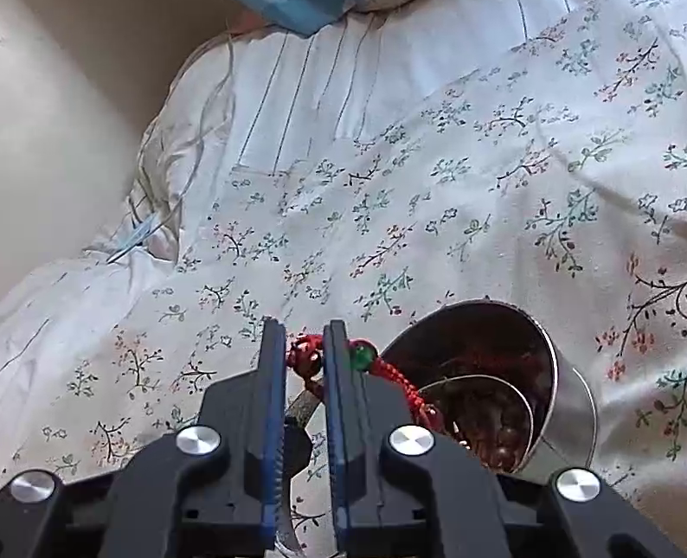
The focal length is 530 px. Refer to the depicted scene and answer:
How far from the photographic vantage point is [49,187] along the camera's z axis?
0.862m

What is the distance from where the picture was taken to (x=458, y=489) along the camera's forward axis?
71 millimetres

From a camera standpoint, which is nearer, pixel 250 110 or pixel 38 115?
pixel 250 110

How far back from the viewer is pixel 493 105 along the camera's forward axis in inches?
16.84

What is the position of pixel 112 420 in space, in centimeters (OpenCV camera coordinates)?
(-21.4, 14.0, 46.0)

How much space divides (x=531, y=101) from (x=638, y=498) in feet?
1.033

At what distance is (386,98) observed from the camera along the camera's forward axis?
640mm

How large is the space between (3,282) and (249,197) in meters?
0.481

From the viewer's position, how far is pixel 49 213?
0.855 m

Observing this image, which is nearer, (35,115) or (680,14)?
(680,14)

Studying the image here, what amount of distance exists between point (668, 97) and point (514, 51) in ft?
0.778

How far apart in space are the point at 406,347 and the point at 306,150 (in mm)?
486

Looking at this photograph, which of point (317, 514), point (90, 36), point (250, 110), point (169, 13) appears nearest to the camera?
point (317, 514)

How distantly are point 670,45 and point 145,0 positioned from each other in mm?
1166

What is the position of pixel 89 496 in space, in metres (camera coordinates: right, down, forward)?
(-0.038, 0.035, 0.071)

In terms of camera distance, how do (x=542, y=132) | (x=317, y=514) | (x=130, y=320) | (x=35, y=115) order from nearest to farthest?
(x=317, y=514), (x=542, y=132), (x=130, y=320), (x=35, y=115)

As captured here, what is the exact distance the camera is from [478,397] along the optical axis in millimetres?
237

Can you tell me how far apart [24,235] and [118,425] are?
544 millimetres

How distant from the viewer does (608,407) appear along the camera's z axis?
0.643ft

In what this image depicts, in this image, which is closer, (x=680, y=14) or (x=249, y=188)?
(x=680, y=14)

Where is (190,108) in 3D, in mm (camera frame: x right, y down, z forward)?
(-254, -281, 829)

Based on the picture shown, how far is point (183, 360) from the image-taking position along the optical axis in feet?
1.699

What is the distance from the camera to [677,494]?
14.4 cm
